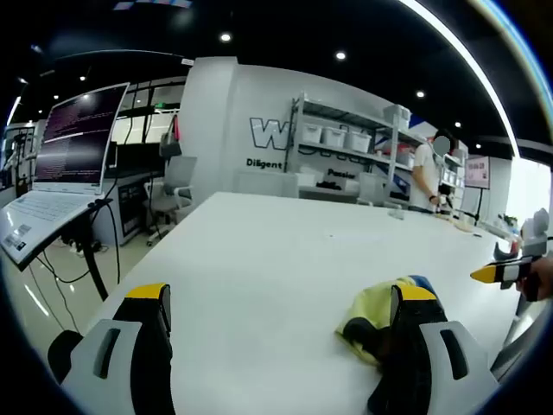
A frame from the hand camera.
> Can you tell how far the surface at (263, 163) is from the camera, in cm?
About 271.3 centimetres
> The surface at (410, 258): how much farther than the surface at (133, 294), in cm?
About 36.4 centimetres
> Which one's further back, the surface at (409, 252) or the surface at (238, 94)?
The surface at (238, 94)
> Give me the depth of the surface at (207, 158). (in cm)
About 233.9 centimetres
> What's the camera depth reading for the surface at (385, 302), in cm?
About 19.0 centimetres
